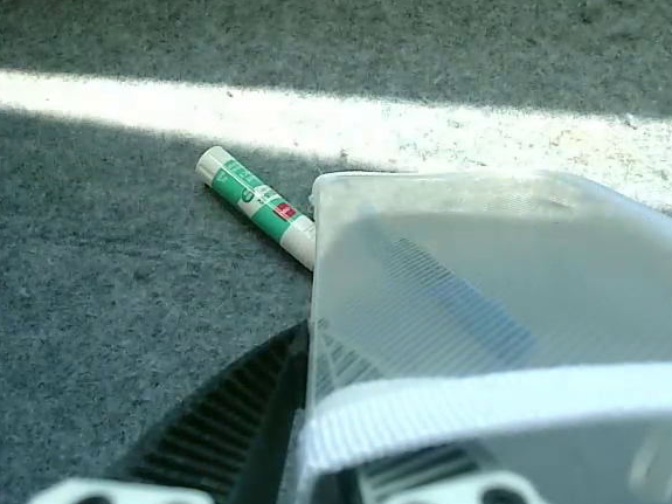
The distance between the lens and the green-and-white tube at (257, 204) is 26.1 cm.
The spot at pixel (392, 116) is at a depth of 28.8 cm.
In this image, the depth of the spot at pixel (561, 80) is roughly 29.0 cm.
In camera coordinates, the spot at pixel (636, 97) has a depth of 28.6 cm.
